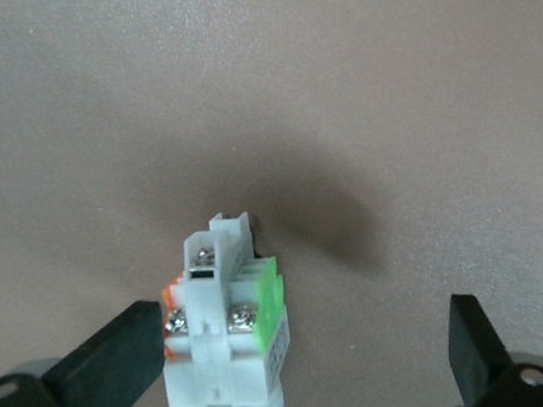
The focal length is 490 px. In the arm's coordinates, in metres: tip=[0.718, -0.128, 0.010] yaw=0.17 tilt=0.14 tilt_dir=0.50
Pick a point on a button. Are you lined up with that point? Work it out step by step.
Button: pixel (226, 322)
Where the gripper would land: (302, 304)
Gap right in the picture ≈ -0.024 m
Gap up in the picture ≈ 0.010 m (measured parallel to the ground, though from here the point appears below the landing spot)
Picture right, in the arm's axes = (cos(yaw), sin(yaw)) = (cos(0.17), sin(0.17)) = (0.986, 0.169)
Picture up, in the arm's axes = (-sin(yaw), cos(yaw)) = (-0.169, 0.986)
Move = gap right × picture right + gap up × picture up = -0.024 × (0.986, 0.169) + 0.010 × (-0.169, 0.986) = (-0.025, 0.006) m
Goal = tip + move = (0.718, -0.128) + (-0.025, 0.006) = (0.693, -0.122) m
Length of the move = √((-0.025)² + 0.006²) = 0.026 m
Lined up (within 0.02 m)? 0.026 ≥ 0.02, so no
